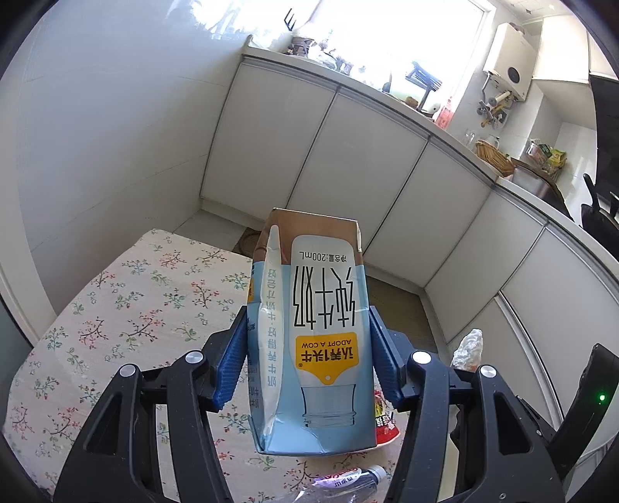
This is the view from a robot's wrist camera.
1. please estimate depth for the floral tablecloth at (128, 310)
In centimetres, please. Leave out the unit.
28.6
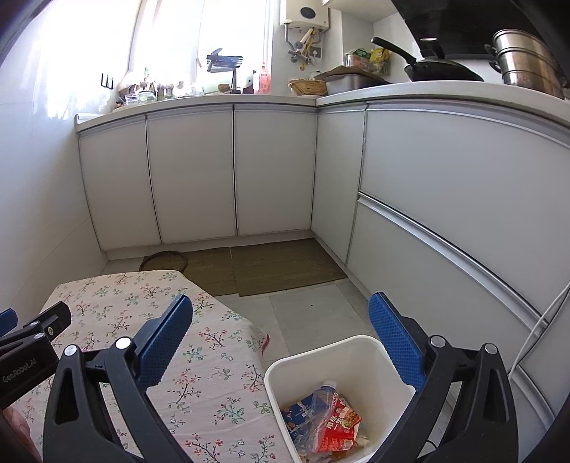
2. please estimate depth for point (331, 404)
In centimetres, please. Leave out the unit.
34.8
